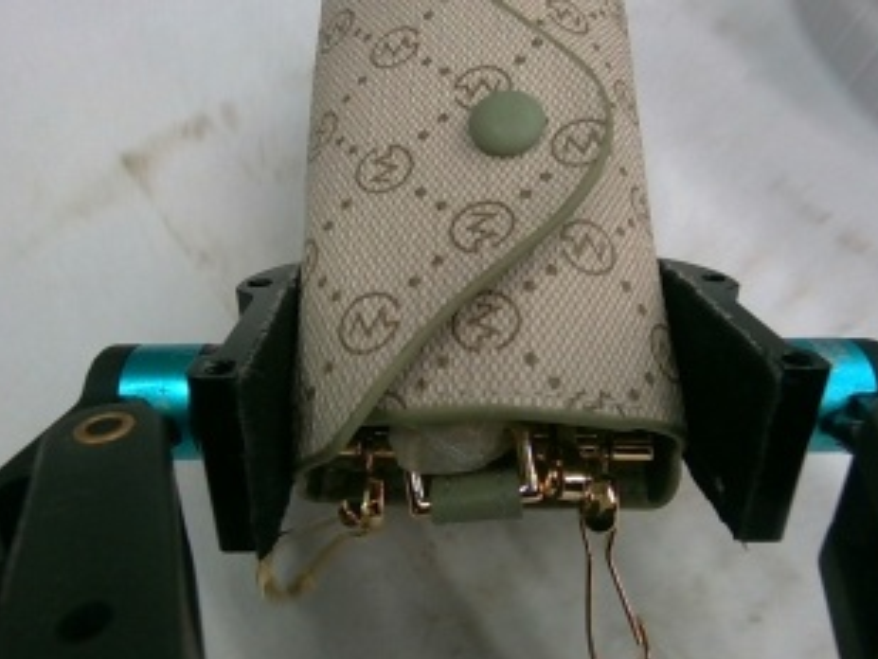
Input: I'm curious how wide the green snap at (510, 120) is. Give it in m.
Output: 0.01 meters.
